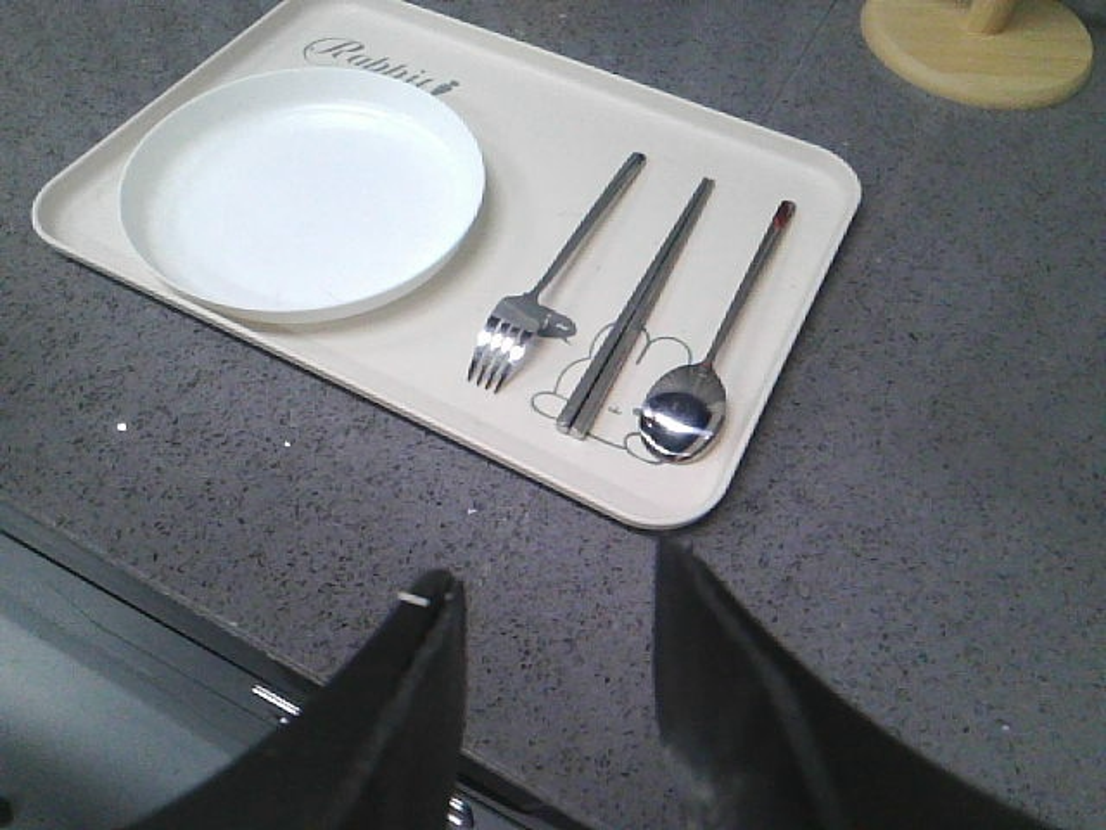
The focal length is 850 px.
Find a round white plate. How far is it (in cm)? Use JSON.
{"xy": [303, 189], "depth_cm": 45.9}
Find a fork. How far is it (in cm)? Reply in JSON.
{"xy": [517, 317], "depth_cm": 41.2}
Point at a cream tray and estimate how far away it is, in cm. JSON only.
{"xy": [519, 106], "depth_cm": 51.2}
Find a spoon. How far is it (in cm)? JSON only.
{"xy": [709, 353], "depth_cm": 40.7}
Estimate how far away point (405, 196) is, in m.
0.456
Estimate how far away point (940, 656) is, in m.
0.333
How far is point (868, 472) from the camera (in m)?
0.378
